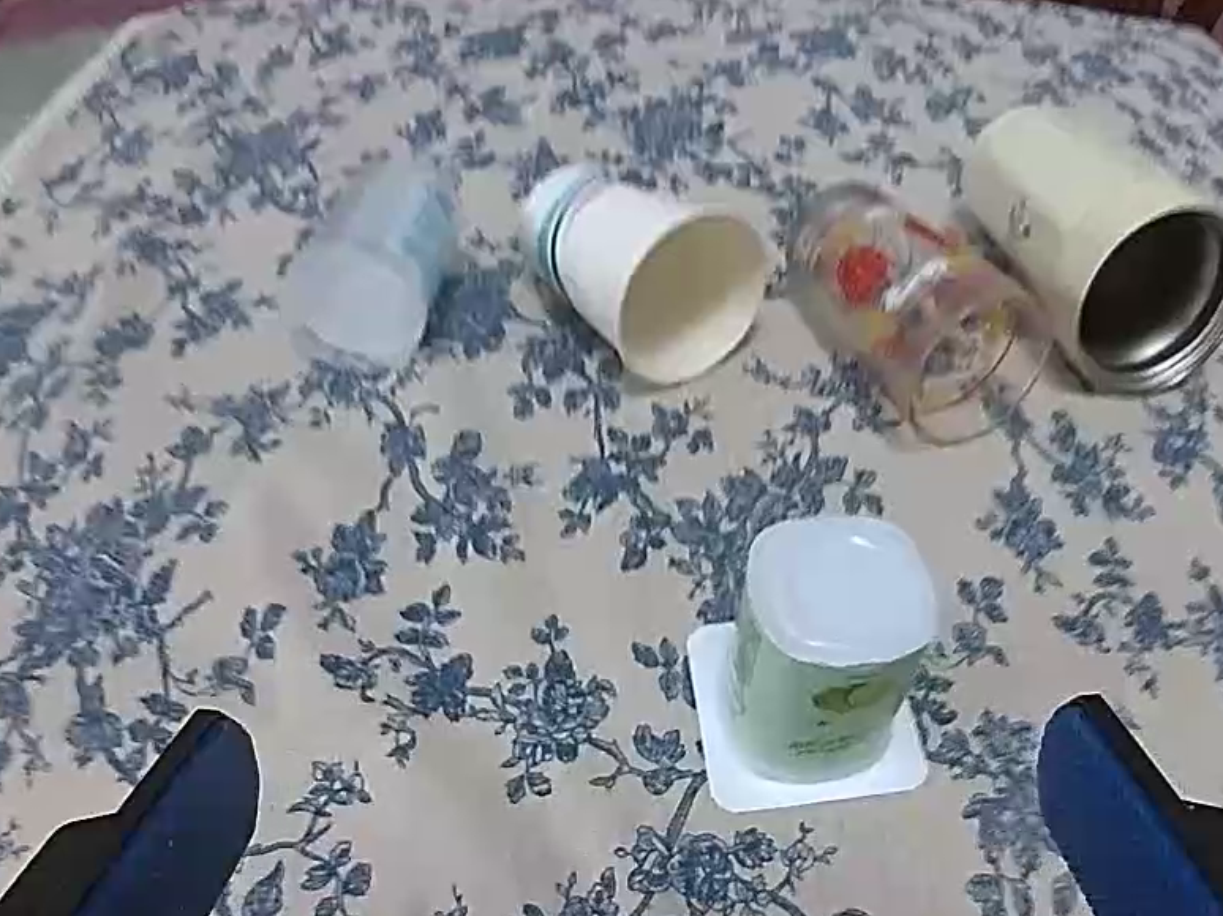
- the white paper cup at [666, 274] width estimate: 0.06 m.
